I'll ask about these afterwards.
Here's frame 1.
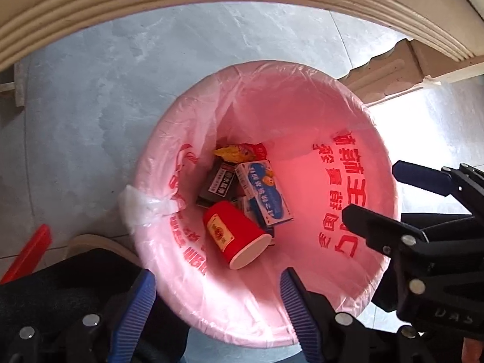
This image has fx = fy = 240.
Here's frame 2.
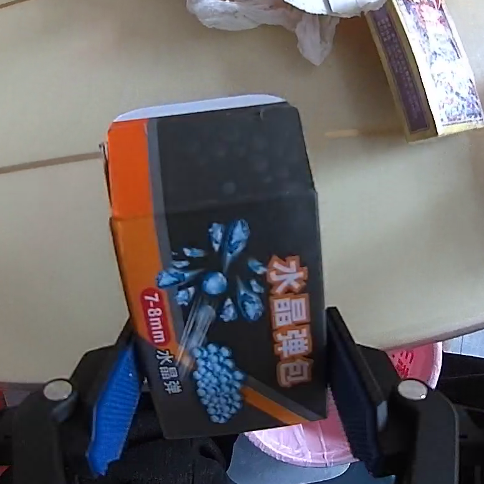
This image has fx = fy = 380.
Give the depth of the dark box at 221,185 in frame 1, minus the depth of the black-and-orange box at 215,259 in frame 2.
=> 11.2 inches
